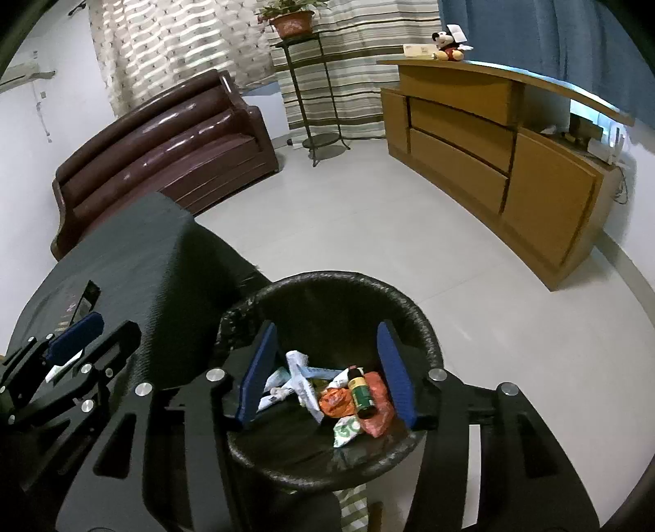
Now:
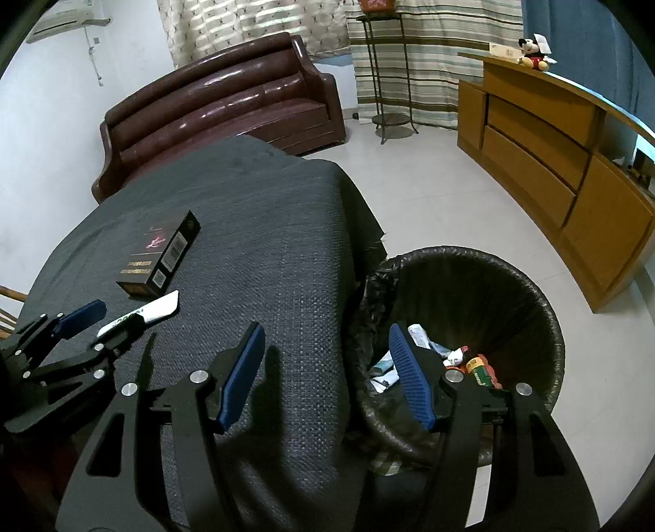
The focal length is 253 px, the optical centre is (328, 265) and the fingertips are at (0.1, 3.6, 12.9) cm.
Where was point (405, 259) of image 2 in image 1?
[261, 293]
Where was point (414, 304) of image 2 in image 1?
[286, 332]
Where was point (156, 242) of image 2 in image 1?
[71, 307]
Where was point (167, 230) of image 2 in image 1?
[77, 297]
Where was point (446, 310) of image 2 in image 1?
[319, 333]
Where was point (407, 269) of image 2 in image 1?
[265, 302]
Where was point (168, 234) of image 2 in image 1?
[77, 300]
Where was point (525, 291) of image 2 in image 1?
[394, 303]
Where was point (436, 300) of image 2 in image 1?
[308, 325]
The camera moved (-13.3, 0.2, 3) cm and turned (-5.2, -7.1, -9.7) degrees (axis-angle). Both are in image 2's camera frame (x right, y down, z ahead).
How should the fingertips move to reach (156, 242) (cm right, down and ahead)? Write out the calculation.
In image 1: (71, 307)
Lens distortion: too large to triangulate
Depth: about 18.8 cm
Right of the camera: about -15.4 cm
Down from the camera: about -2.0 cm
From the fingertips = (right, down, depth) - fingertips = (-15.4, -2.0, 18.8) - (0.1, 3.6, 12.9) = (-15.5, -5.6, 5.9) cm
Would the fingertips close on that exact spot? no
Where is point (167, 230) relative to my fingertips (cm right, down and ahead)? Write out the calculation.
In image 1: (77, 297)
Lens distortion: too large to triangulate
Depth: about 19.7 cm
Right of the camera: about -14.8 cm
Down from the camera: about -3.2 cm
From the fingertips = (right, down, depth) - fingertips = (-14.8, -3.2, 19.7) - (0.1, 3.6, 12.9) = (-14.9, -6.8, 6.8) cm
Would the fingertips close on that exact spot? no
